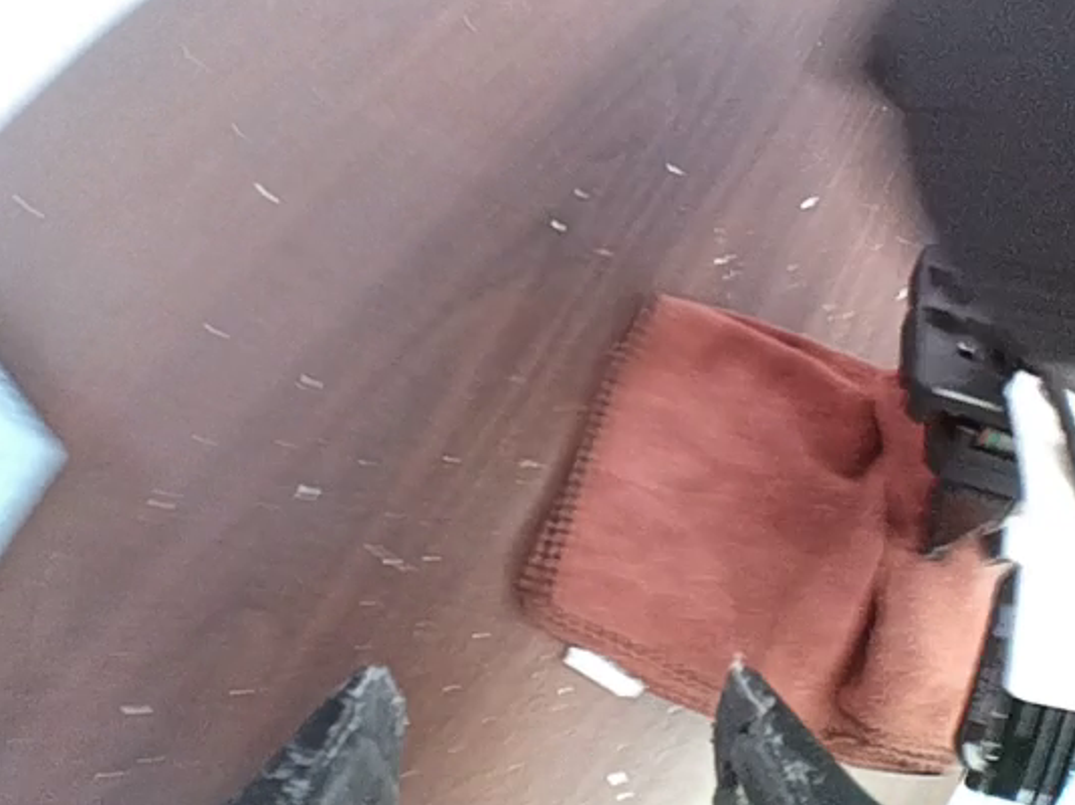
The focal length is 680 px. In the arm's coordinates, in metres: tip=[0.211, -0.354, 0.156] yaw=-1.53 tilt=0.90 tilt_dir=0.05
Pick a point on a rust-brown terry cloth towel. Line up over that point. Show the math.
Rust-brown terry cloth towel: at (737, 515)
Spot straight below the gripper: (556, 688)
Gap right in the picture ~ 0.068 m
Gap up in the picture ~ 0.062 m
Picture right, in the arm's axes = (cos(yaw), sin(yaw)) = (cos(-1.53), sin(-1.53)) = (0.041, -0.999)
Picture up, in the arm's axes = (-sin(yaw), cos(yaw)) = (0.999, 0.041)
Move = gap right * picture right + gap up * picture up = 0.068 * (0.041, -0.999) + 0.062 * (0.999, 0.041) = (0.065, -0.065) m
New position = tip + move = (0.211, -0.354) + (0.065, -0.065) = (0.276, -0.419) m
Length of the move = sqrt(0.065**2 + (-0.065)**2) = 0.092 m
Lined up already (within 0.02 m)? 0.092 >= 0.02, so no
